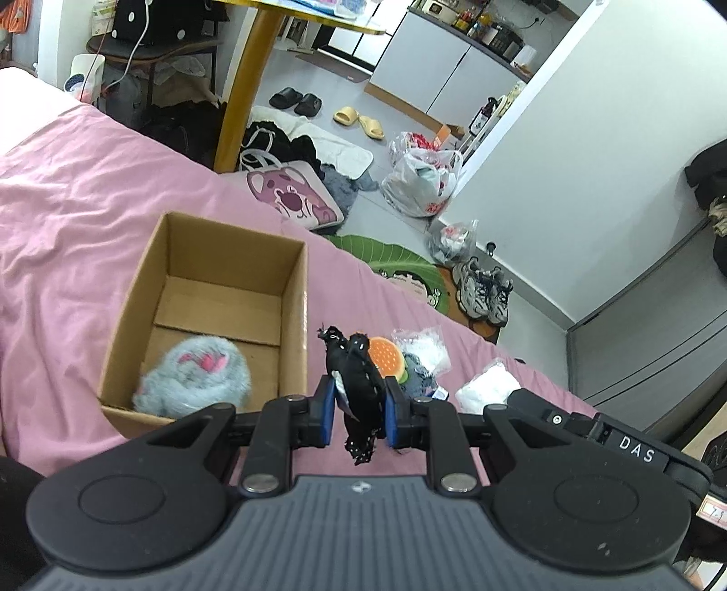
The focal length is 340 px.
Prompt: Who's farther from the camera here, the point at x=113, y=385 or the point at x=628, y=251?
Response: The point at x=628, y=251

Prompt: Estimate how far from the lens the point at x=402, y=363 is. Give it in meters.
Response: 0.362 meters

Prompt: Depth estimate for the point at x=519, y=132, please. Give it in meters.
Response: 0.989 meters

